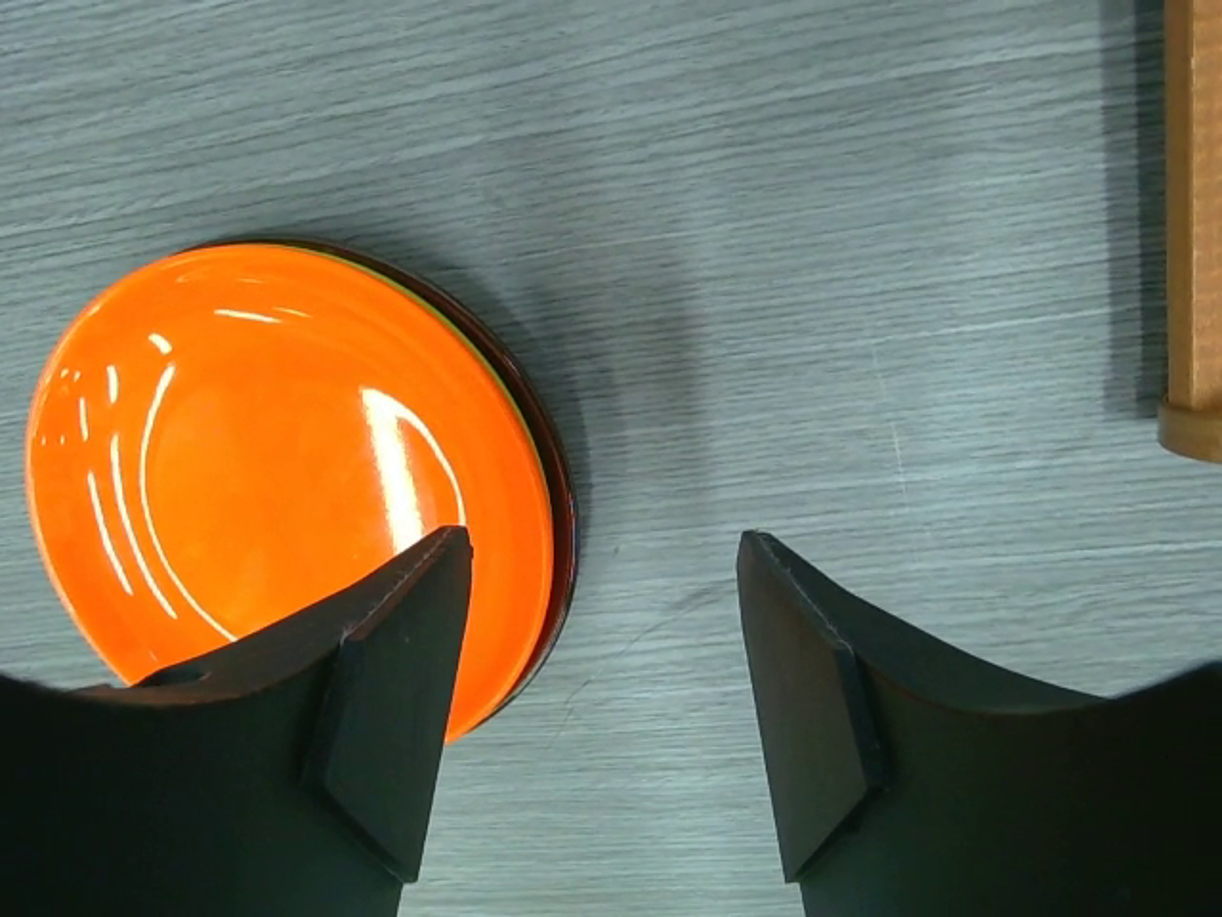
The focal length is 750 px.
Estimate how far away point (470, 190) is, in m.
0.200
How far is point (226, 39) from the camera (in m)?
0.197
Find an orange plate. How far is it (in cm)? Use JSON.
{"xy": [260, 419], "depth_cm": 21.1}
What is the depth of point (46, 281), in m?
0.221
